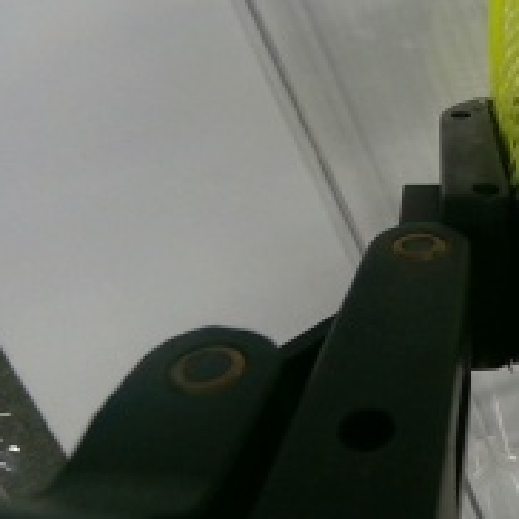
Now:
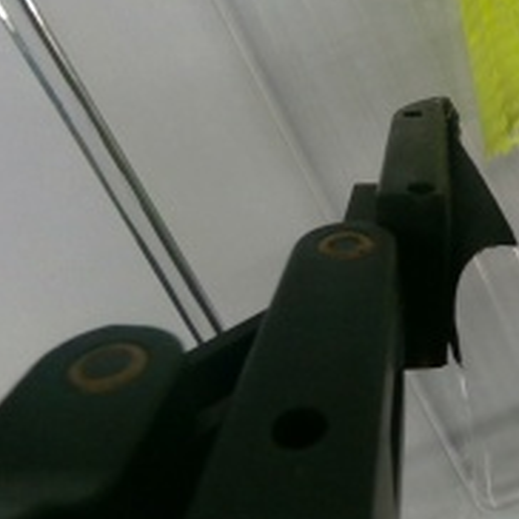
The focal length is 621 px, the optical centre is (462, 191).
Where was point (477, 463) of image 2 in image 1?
[495, 421]
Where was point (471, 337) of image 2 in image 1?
hidden
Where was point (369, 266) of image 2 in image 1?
on the gripper
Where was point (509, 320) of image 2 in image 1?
out of view
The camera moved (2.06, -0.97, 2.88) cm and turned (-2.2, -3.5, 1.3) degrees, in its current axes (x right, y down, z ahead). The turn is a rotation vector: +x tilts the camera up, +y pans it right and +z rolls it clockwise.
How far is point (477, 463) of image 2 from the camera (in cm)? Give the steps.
In image 1: (495, 421)
Lens distortion: small
Corrected for the turn = (495, 421) rotated by (2.2, 3.5, -1.3) degrees = (537, 394)
Shift in y = 394 - 463 = -69 px
Pixels from centre = 394 - 191 = 203 px
Depth = (focal length * move down - pixels from centre * move ahead) / shift = (621 * (-0.97) - 203 * 2.88) / (-69) = (-602.37 - 584.64) / (-69) = -1187.01 / (-69) = 17.2 cm
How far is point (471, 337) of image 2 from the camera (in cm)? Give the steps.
In image 1: hidden, so can't triangulate
Estimated depth ~ 16.3 cm
